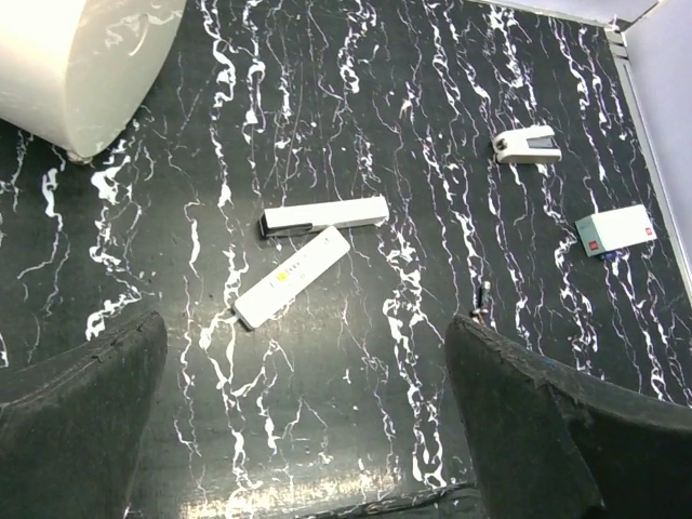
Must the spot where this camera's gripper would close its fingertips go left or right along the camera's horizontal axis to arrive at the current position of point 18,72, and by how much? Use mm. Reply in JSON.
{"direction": "left", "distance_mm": 210}

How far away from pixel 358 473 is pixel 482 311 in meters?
0.255

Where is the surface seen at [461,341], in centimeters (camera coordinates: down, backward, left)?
(2.4, -13.8, -3.3)

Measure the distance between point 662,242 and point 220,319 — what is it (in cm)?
71.3

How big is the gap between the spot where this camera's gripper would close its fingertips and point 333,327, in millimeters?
383

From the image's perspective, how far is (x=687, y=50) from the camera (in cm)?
84.4

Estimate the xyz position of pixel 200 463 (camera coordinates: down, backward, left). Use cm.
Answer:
(19.6, -43.6, 14.0)

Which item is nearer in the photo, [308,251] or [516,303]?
[308,251]

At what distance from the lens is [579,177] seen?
2.468ft

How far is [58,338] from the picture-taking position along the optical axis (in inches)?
16.48

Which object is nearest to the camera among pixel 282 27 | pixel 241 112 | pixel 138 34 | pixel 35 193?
pixel 138 34

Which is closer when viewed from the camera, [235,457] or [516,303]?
[235,457]

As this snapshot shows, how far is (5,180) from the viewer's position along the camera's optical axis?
0.437m

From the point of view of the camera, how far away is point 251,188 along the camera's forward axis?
0.536 meters

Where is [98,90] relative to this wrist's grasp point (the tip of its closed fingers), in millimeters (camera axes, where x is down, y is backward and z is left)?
(-157, -218, 188)

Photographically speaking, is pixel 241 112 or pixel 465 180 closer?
pixel 241 112

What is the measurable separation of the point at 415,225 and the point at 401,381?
19.7 cm

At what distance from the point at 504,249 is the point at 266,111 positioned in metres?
0.365

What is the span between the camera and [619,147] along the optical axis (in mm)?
812

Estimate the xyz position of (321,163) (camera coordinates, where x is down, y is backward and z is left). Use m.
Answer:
(-0.118, -0.581, 0.031)

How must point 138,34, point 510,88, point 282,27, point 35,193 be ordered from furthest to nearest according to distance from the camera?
point 510,88, point 282,27, point 35,193, point 138,34

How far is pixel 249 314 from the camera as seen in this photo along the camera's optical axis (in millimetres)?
477

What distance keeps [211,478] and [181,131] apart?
1.219 feet

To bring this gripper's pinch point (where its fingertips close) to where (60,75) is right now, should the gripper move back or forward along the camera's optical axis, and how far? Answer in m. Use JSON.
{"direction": "forward", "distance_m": 0.150}

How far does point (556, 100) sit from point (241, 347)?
2.127ft

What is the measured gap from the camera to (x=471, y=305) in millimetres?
608

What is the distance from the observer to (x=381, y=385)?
53.0 centimetres
